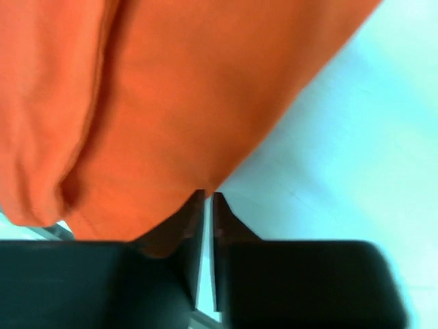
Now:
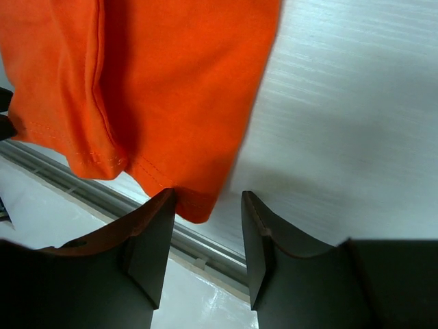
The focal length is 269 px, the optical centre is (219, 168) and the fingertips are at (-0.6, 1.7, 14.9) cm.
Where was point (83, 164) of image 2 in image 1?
[22, 216]
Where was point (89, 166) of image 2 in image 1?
[27, 218]
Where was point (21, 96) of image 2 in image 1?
out of view
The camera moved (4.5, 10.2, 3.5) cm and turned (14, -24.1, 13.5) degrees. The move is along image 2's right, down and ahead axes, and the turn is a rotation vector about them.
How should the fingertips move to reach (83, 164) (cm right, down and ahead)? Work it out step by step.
Match in image 1: (22, 216)
Lens distortion: small
Corrected for the turn = (22, 216) rotated by (-14, 24.1, -13.5) degrees = (173, 303)
Parallax in y = 303 − 164 = 139 px
Pixels from centre = 303 − 168 = 135 px
Depth = (focal length × move down − pixels from centre × move ahead) / parallax = (269 × 10.2 − 135 × 3.5) / 139 = (2743.8 − 472.5) / 139 = 2271.3 / 139 = 16.3 cm
Right of the camera = (x − centre x) × depth / focal length = (83 − 219) × 16.3 / 269 = -8.2 cm
Down from the camera = (y − centre y) × depth / focal length = (164 − 168) × 16.3 / 269 = -0.2 cm
Offset = (right, down, depth) − fingertips = (-8.2, -0.2, 16.3) − (-0.6, 1.7, 14.9) = (-7.6, -1.9, 1.4) cm
Is that point where the fingertips would close? no
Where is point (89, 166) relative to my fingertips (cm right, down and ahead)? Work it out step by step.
Match in image 1: (27, 218)
Lens distortion: small
Corrected for the turn = (27, 218) rotated by (-14, 24.1, -13.5) degrees = (177, 304)
Parallax in y = 304 − 166 = 138 px
Pixels from centre = 304 − 168 = 136 px
Depth = (focal length × move down − pixels from centre × move ahead) / parallax = (269 × 10.2 − 136 × 3.5) / 138 = (2743.8 − 476) / 138 = 2267.8 / 138 = 16.4 cm
Right of the camera = (x − centre x) × depth / focal length = (89 − 219) × 16.4 / 269 = -7.9 cm
Down from the camera = (y − centre y) × depth / focal length = (166 − 168) × 16.4 / 269 = -0.1 cm
Offset = (right, down, depth) − fingertips = (-7.9, -0.1, 16.4) − (-0.6, 1.7, 14.9) = (-7.3, -1.8, 1.5) cm
Is that point where the fingertips would close? no
